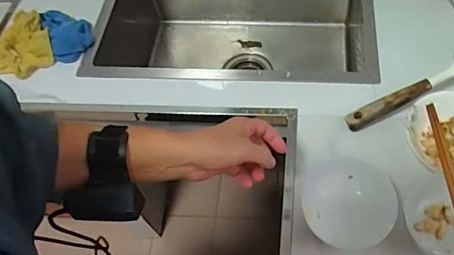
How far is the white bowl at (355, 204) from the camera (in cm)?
53.8
